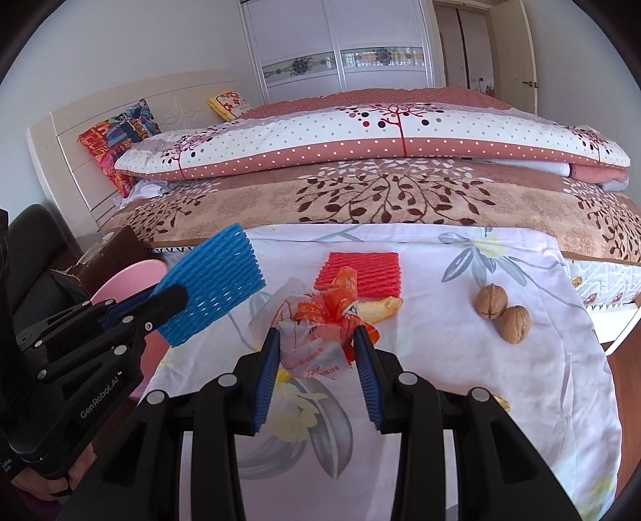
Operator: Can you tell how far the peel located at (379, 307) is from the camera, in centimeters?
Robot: Close to 23.1 centimeters.
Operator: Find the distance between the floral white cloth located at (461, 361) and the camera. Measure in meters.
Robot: The camera is 0.184 meters from the floral white cloth located at (461, 361).
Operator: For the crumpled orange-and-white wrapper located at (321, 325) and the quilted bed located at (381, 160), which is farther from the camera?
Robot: The quilted bed is deeper.
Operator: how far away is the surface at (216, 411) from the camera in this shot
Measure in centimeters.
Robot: 6.0 centimeters from the camera.
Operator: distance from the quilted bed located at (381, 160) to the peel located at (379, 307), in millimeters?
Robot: Roughly 404 millimeters.
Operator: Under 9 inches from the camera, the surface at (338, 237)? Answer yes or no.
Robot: No
